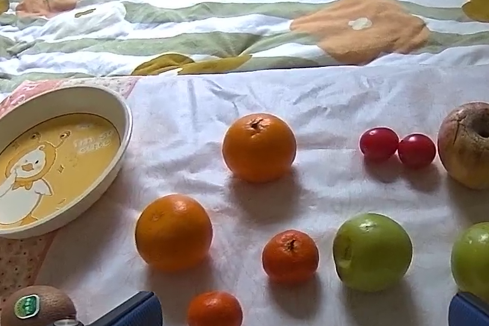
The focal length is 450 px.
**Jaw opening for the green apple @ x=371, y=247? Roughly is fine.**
5 cm

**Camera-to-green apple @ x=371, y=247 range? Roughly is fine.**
28 cm

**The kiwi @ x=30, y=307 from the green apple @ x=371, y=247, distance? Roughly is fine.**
24 cm

